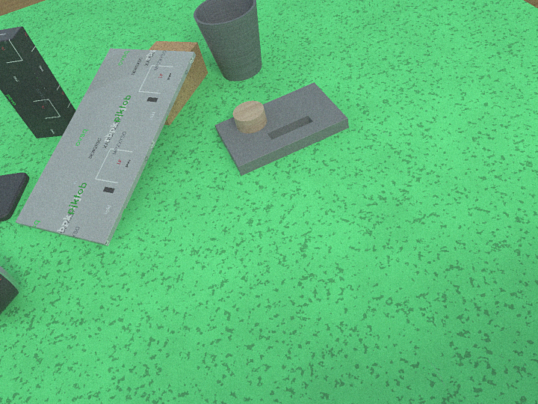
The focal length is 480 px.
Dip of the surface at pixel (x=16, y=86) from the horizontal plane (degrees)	90 deg
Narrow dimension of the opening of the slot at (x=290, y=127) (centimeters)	1.2 cm
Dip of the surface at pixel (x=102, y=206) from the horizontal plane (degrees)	15 deg
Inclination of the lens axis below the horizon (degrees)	47 deg
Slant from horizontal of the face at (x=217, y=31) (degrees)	82 deg
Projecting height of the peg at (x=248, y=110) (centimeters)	1.7 cm
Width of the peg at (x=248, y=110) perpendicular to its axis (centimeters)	3.3 cm
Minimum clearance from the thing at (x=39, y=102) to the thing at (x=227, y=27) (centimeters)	17.5 cm
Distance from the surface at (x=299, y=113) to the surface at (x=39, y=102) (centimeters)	30.1 cm
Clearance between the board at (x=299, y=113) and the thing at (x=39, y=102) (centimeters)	18.9 cm
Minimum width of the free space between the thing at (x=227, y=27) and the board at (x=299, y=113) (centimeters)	7.4 cm
